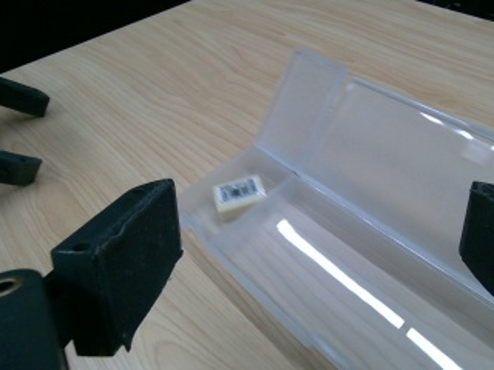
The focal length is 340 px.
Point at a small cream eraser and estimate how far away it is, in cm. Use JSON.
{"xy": [240, 193], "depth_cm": 21.8}
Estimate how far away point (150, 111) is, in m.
0.305
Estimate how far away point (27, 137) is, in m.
0.289
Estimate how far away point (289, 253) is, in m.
0.203
